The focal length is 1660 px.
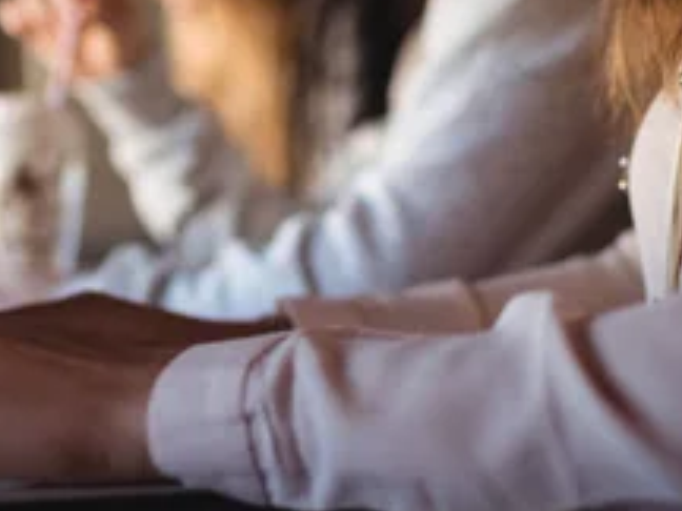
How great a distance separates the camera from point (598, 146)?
155 cm

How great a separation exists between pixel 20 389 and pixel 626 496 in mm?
236

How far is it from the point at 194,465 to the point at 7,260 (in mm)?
1152

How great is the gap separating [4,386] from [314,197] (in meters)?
1.70

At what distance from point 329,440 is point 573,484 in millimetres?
92

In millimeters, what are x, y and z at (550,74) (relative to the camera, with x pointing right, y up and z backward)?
(191, 166, -1536)

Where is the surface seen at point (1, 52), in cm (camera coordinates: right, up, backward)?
(-60, 36, -289)

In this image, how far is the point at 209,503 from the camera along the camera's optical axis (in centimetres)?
71

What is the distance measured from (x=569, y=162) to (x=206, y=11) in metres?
1.26

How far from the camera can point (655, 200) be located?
2.94ft

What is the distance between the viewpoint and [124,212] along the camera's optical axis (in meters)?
3.05

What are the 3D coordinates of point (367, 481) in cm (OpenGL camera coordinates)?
(1, -9, -64)

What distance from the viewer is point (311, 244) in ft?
5.05

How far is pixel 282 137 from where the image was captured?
263 centimetres

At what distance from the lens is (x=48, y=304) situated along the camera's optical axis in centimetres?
83

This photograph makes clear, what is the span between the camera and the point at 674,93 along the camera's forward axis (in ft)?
2.91

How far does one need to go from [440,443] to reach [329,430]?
0.04 metres

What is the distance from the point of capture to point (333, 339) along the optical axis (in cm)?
66
